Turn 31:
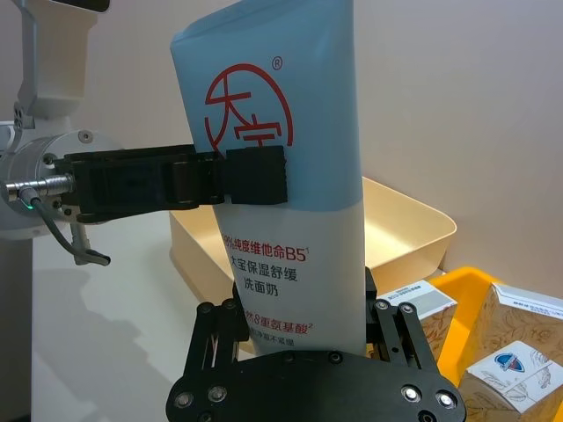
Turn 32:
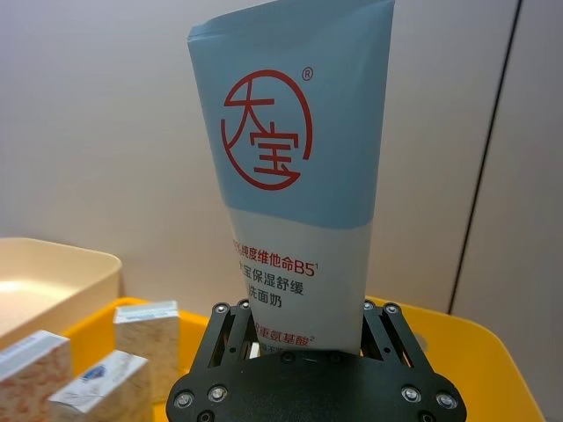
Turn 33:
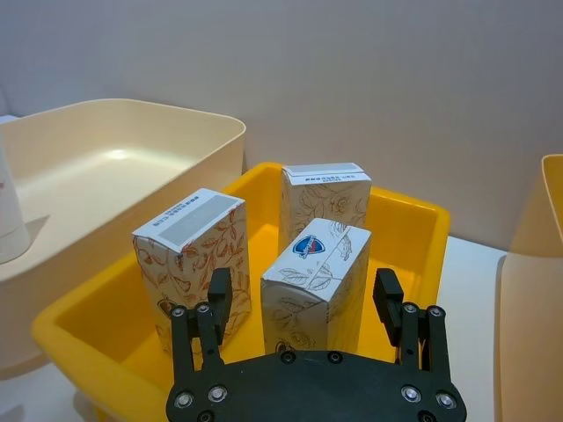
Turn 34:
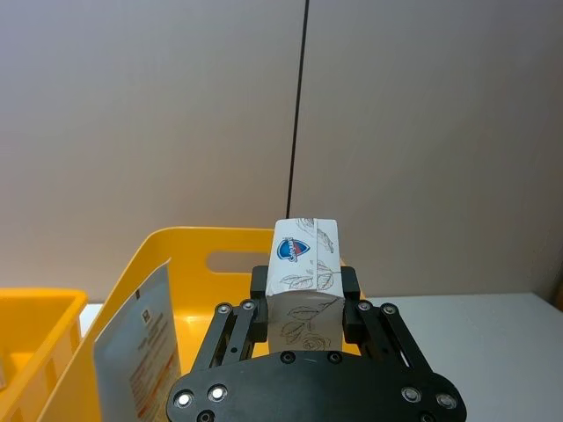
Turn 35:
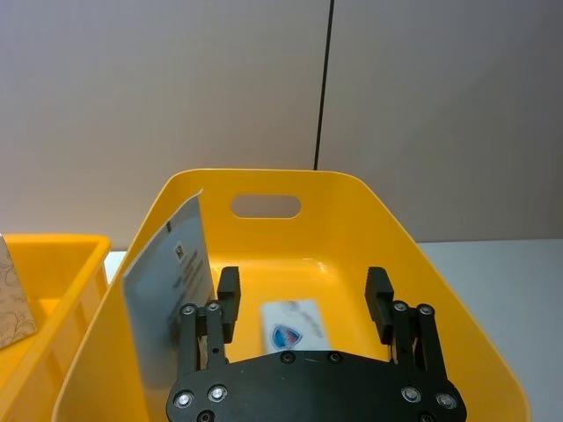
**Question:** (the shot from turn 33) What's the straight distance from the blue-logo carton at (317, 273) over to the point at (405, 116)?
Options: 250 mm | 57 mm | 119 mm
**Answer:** 250 mm

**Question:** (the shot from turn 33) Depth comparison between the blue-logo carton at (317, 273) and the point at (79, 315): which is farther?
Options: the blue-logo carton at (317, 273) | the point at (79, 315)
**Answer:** the point at (79, 315)

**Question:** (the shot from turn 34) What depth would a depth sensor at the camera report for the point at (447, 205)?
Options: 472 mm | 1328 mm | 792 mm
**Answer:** 472 mm

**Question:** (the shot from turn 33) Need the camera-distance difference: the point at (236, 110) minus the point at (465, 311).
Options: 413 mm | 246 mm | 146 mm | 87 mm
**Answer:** 146 mm

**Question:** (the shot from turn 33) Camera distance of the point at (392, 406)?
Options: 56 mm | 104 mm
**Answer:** 104 mm

